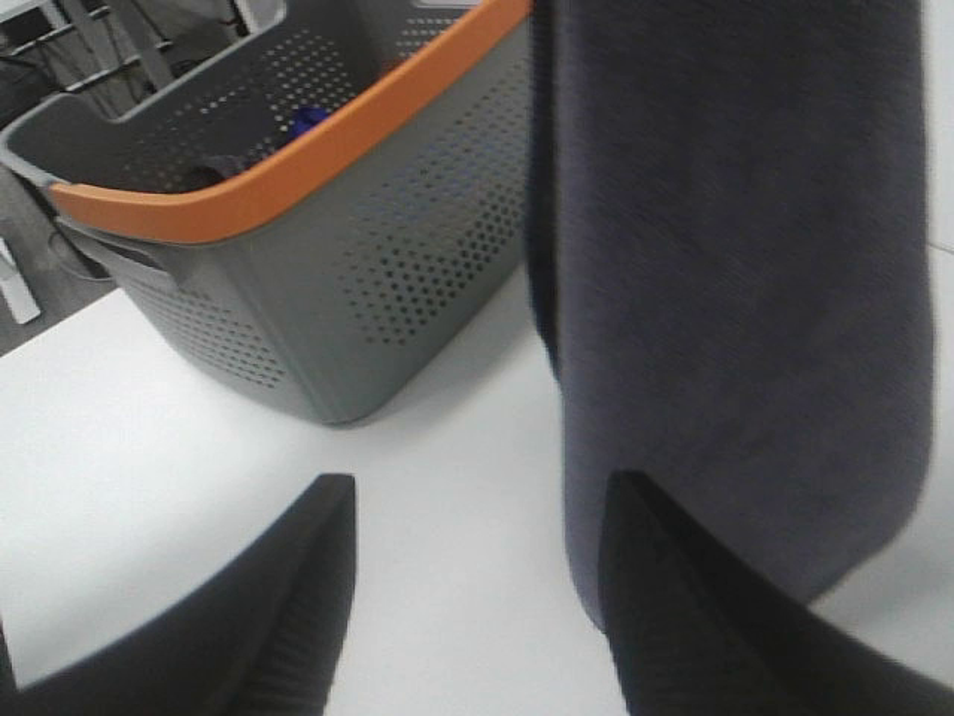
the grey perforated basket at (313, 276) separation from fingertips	30.6 centimetres
